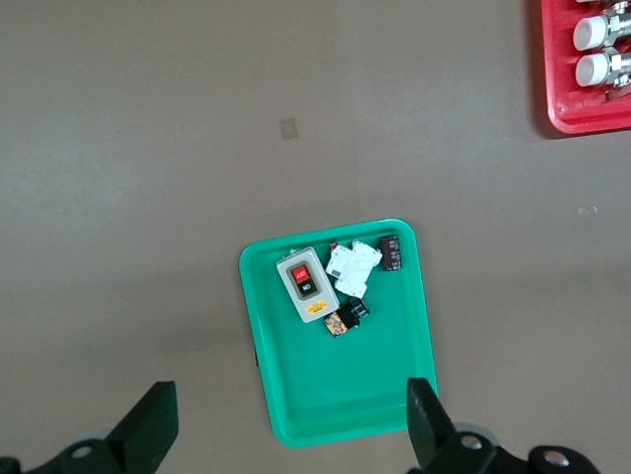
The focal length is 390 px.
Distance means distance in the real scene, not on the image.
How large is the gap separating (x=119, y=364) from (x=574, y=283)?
2.427ft

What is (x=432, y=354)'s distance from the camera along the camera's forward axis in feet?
1.952

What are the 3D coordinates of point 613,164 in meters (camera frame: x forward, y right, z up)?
(0.588, 0.457, 0.111)

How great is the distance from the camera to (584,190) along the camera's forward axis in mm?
593

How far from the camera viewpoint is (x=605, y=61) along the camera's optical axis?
0.544 meters

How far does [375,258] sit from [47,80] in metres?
0.550

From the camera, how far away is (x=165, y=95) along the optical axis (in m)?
0.577

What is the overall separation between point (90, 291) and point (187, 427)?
0.270m

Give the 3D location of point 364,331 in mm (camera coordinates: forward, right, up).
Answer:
(614, 77, -149)

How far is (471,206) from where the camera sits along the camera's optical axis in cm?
59.6

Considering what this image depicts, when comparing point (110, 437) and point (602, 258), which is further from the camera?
point (602, 258)

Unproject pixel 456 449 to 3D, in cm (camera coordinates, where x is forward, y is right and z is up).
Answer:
(10.1, 3.7, -5.6)

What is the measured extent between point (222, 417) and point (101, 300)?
0.269m

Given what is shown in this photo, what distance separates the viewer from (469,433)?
109 millimetres

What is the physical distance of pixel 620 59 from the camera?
54.6cm

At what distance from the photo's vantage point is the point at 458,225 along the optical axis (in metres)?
0.599

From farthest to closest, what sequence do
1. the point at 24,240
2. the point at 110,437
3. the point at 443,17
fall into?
the point at 24,240 > the point at 443,17 > the point at 110,437

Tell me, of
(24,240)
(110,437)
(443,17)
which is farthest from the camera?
(24,240)

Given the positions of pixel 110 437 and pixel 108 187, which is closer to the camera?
pixel 110 437

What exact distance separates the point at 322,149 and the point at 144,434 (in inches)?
19.94

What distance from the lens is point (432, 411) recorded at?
0.121 metres

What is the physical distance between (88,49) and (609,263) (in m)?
0.857

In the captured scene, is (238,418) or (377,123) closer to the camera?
(377,123)
